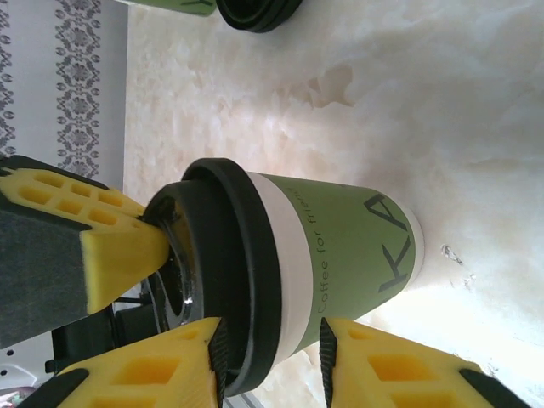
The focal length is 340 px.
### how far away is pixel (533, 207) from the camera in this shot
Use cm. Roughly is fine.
about 14 centimeters

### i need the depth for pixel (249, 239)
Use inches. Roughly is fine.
about 4 inches

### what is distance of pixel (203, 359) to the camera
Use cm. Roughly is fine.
about 7 centimeters

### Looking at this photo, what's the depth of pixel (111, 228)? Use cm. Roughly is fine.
about 12 centimeters

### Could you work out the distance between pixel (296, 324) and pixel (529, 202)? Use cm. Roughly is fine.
about 11 centimeters

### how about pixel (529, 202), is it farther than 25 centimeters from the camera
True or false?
false

